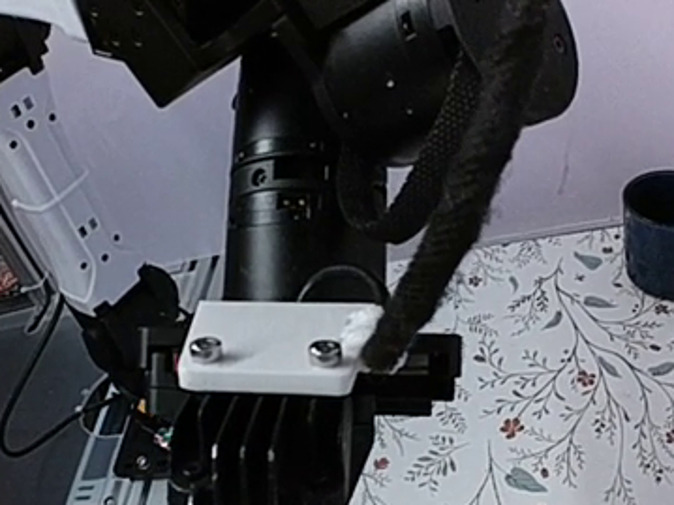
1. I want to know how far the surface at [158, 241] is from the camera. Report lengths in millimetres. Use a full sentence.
The surface at [158, 241] has a depth from the camera of 769 mm.
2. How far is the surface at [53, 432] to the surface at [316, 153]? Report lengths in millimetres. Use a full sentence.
Going straight from the surface at [53, 432] to the surface at [316, 153] covers 523 mm.
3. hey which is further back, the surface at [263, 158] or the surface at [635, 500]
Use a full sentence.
As for the surface at [263, 158] and the surface at [635, 500], the farther away is the surface at [635, 500].
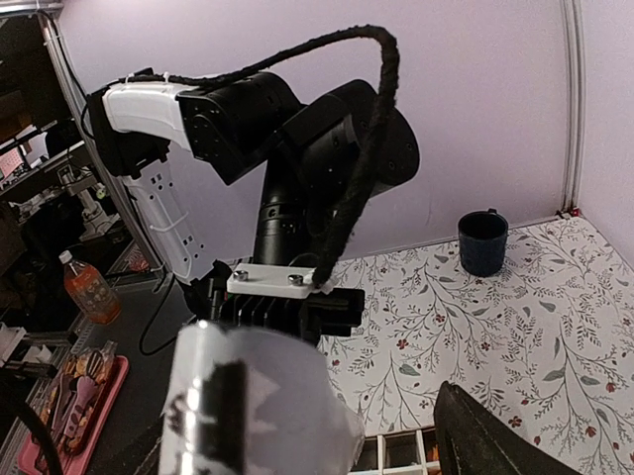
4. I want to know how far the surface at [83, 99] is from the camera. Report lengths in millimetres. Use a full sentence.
The surface at [83, 99] has a depth from the camera of 575 mm.
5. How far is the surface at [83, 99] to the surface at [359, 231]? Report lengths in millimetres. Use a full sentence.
Going straight from the surface at [83, 99] to the surface at [359, 231] covers 682 mm.
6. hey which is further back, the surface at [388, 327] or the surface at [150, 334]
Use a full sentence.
As for the surface at [388, 327] and the surface at [150, 334], the farther away is the surface at [150, 334].
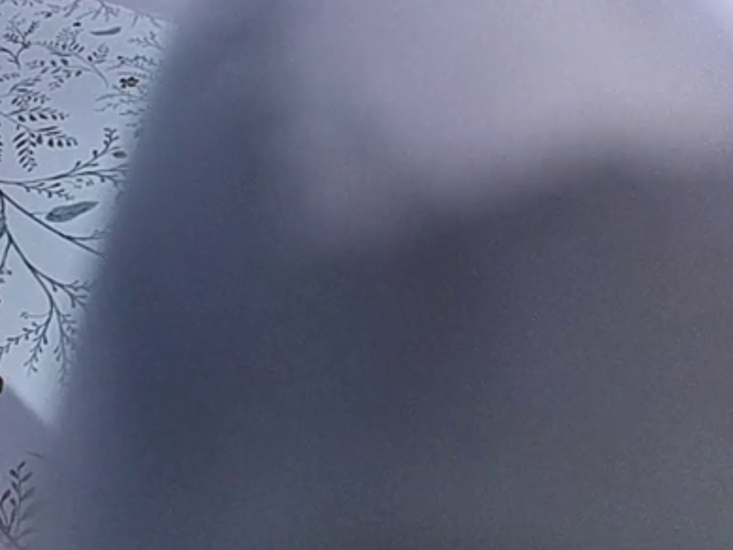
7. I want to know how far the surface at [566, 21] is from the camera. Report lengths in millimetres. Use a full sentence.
The surface at [566, 21] has a depth from the camera of 253 mm.
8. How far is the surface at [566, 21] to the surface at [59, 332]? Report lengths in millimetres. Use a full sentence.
Going straight from the surface at [566, 21] to the surface at [59, 332] covers 273 mm.
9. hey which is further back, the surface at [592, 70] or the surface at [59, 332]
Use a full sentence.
As for the surface at [592, 70] and the surface at [59, 332], the farther away is the surface at [59, 332].
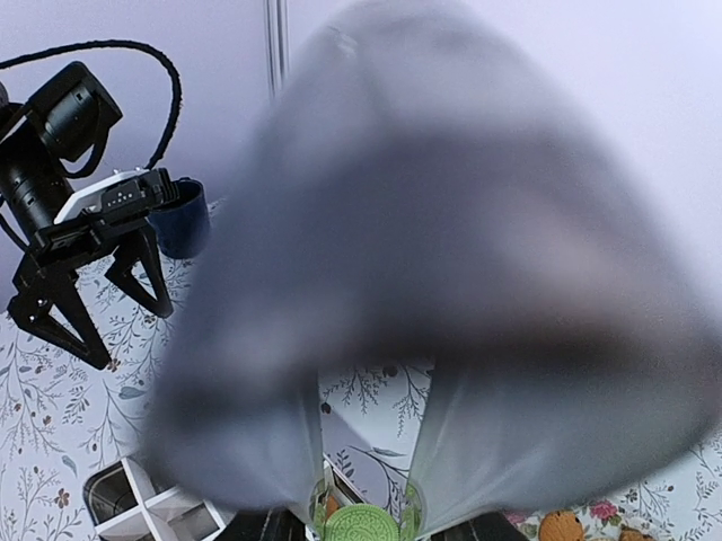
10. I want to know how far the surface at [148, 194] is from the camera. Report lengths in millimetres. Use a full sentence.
The surface at [148, 194] has a depth from the camera of 217 mm.
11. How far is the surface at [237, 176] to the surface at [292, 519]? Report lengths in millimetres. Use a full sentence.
Going straight from the surface at [237, 176] to the surface at [292, 519] covers 723 mm.
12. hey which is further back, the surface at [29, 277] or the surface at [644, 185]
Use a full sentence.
As for the surface at [29, 277] and the surface at [644, 185], the farther away is the surface at [644, 185].
